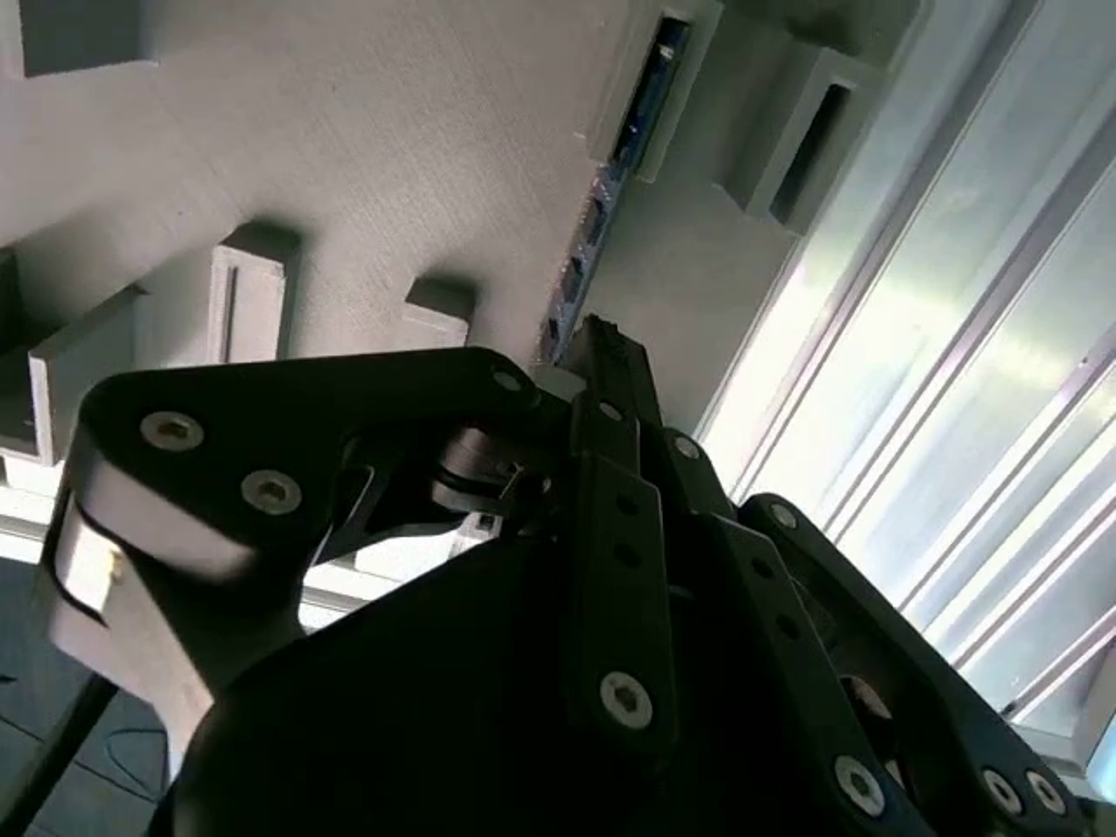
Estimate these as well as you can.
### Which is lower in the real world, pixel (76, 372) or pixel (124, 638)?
pixel (76, 372)

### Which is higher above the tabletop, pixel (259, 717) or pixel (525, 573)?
pixel (259, 717)

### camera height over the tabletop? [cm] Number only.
17.4

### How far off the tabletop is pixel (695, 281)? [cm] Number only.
0.0

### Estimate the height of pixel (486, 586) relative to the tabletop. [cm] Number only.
11.6

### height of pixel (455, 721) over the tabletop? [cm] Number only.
13.5

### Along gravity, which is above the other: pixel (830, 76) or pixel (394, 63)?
pixel (830, 76)

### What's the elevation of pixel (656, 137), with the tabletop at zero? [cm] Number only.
2.7

